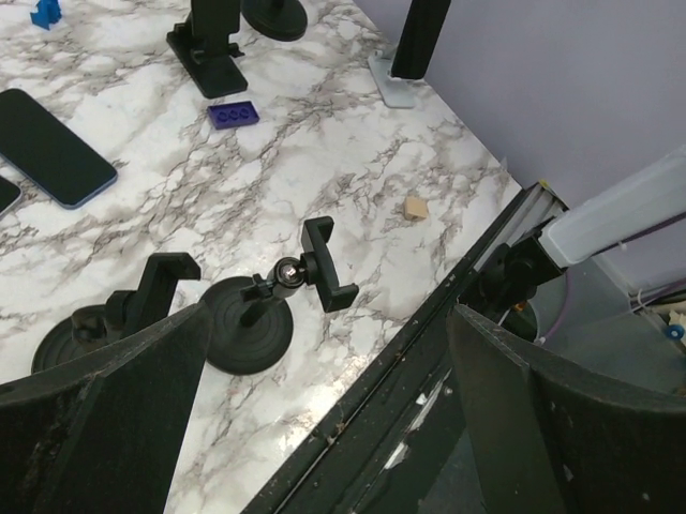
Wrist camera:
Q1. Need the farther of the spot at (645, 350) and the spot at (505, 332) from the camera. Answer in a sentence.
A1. The spot at (645, 350) is further.

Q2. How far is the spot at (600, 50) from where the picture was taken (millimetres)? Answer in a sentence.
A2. I'd say 640 mm.

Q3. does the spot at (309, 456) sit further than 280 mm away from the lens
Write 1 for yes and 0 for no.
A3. 1

